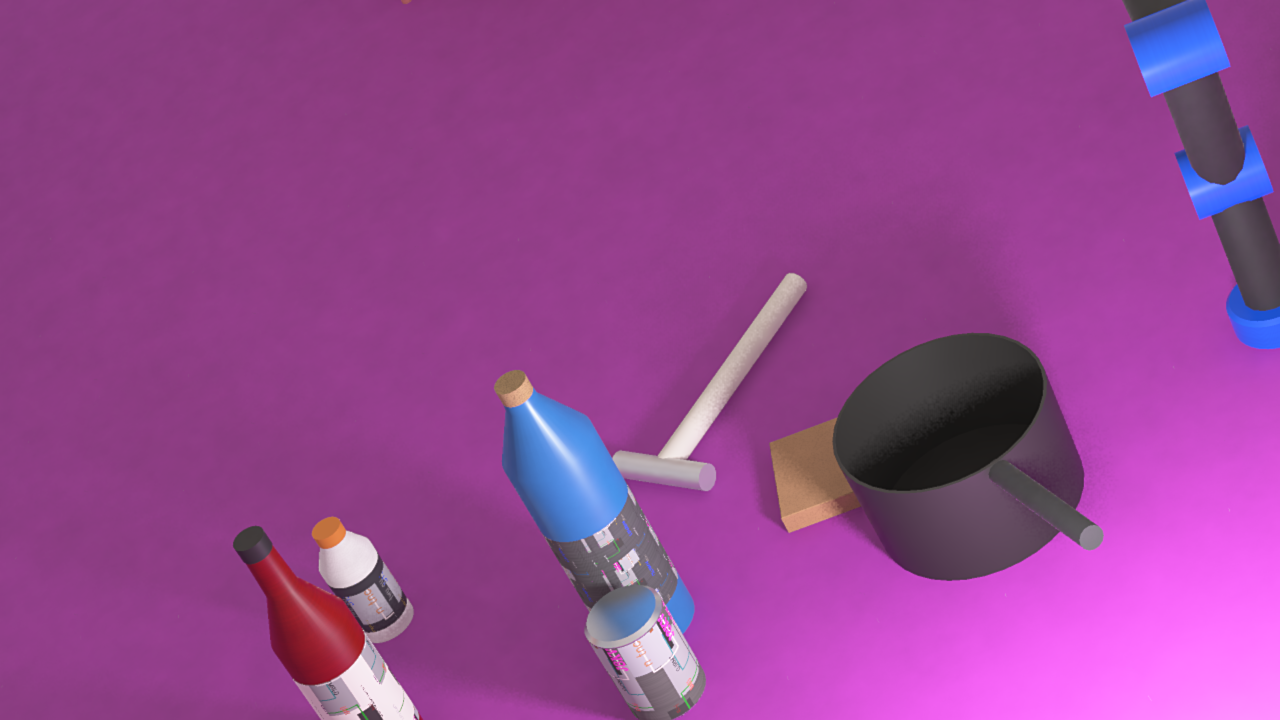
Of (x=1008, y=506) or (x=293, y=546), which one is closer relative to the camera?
(x=1008, y=506)

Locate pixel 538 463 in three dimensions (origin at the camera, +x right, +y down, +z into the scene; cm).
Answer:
(-8.8, 9.0, 263.9)

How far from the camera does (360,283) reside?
343.6cm

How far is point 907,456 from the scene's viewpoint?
9.217ft

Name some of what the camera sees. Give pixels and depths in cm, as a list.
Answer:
- box (810,477): 283.6 cm
- can (645,653): 264.5 cm

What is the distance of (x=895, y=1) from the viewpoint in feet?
11.21

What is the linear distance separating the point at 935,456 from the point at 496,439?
51.8 centimetres

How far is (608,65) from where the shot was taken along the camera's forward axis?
11.698 feet

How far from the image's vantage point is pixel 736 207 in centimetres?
324.5

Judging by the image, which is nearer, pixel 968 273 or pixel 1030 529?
pixel 1030 529

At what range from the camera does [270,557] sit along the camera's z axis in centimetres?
263.7

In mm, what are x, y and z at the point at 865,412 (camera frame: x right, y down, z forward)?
(205, 48, 2761)

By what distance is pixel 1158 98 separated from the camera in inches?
121.42

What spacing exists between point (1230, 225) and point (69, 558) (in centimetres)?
132.3

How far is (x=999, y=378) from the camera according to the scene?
276.5cm

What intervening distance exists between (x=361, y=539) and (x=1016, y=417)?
63.4cm

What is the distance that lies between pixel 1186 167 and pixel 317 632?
2.820ft

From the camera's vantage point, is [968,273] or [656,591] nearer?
[656,591]
